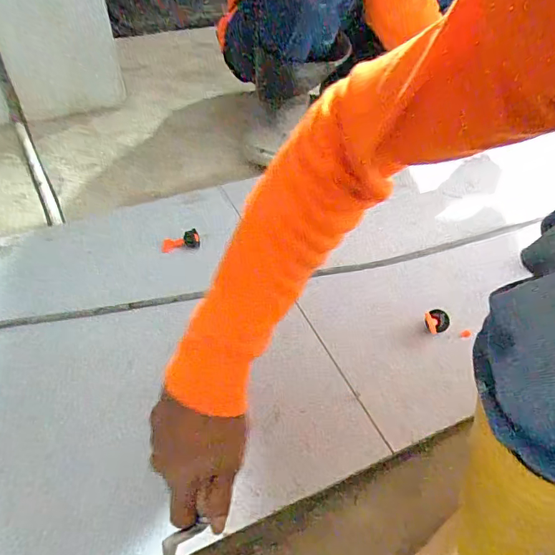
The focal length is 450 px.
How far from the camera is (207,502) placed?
1.258 ft

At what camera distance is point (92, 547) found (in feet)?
1.526

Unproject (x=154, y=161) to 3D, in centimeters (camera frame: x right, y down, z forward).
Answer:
(-30.8, -29.0, 111.8)

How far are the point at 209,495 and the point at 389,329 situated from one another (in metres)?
0.374

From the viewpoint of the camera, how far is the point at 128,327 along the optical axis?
0.645 metres

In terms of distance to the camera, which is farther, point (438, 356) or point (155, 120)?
point (155, 120)

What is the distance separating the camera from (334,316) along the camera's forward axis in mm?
674

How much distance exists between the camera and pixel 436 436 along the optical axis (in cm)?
54.8

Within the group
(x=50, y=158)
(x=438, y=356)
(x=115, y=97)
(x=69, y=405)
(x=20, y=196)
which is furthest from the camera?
(x=115, y=97)

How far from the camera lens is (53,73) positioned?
1.042 meters

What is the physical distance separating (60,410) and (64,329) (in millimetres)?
121

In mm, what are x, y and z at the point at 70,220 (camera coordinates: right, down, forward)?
(-390, -107, 840)

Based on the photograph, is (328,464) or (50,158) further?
(50,158)

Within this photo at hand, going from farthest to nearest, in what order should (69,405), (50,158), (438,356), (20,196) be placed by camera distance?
(50,158)
(20,196)
(438,356)
(69,405)

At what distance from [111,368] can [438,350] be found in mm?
458

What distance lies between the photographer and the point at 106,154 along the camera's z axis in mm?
1058

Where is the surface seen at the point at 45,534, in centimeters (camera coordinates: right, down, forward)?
(-24.6, 27.2, 47.3)

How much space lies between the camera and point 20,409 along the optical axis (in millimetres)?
559

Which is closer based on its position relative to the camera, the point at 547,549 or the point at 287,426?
the point at 547,549

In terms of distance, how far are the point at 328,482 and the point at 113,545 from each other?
23.7cm

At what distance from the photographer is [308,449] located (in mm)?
534
